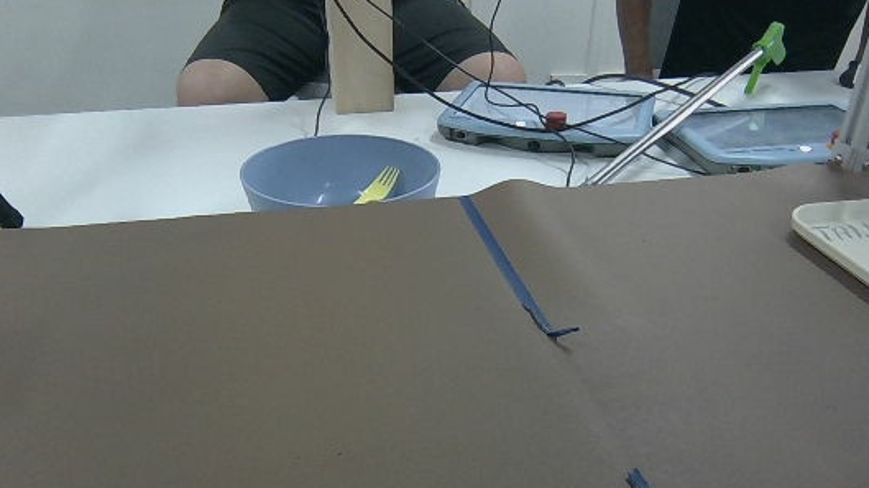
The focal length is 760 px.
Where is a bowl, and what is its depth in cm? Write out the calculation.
Pixel: (326, 171)
Edges: (240, 177), (437, 162)
Span in the image = sqrt((437 - 240)^2 + (177 - 162)^2) = 198 px
True span ≈ 19.6 cm
Depth = focal length * true span / span in the image = 760 * 19.6 / 198 = 75.2 cm
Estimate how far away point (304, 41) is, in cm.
140.4
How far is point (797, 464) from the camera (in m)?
0.39
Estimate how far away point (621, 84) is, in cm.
127.8
